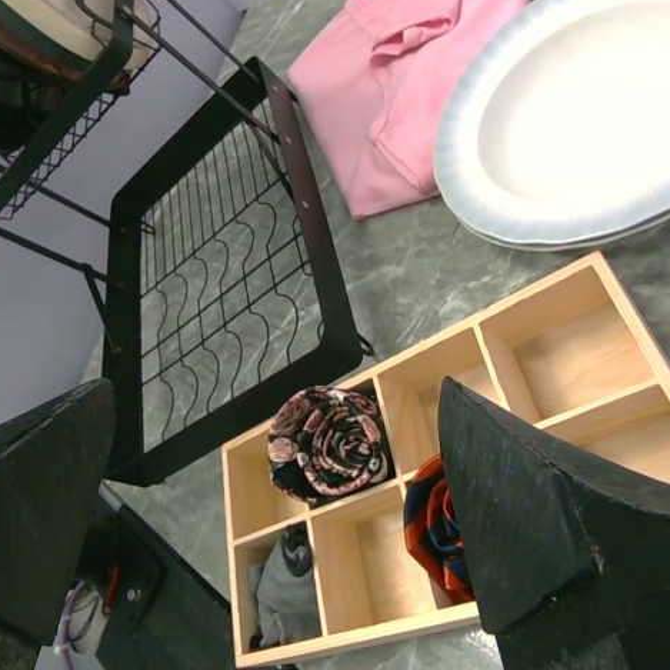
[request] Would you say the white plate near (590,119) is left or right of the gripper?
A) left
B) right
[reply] B
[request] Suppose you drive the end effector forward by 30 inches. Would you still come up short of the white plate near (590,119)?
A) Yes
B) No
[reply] B
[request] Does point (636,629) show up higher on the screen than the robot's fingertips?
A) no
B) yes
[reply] A
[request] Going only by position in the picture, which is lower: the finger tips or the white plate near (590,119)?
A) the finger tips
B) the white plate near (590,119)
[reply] A
